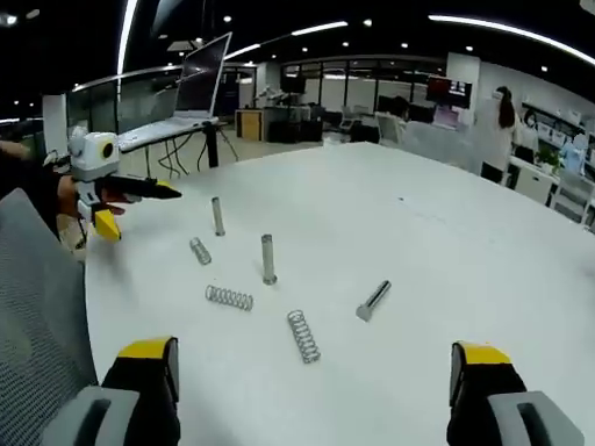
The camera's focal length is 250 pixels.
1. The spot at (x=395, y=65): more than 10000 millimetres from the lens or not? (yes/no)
no
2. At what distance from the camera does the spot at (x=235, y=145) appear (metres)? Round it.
Roughly 4.82 metres from the viewpoint.
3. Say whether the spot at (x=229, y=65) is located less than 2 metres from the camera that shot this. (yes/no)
no
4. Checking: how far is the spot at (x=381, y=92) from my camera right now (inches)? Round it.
About 208 inches.
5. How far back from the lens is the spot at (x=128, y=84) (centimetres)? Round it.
About 434 centimetres from the camera.
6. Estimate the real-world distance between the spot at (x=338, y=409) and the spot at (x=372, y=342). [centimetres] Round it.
Approximately 8 centimetres.
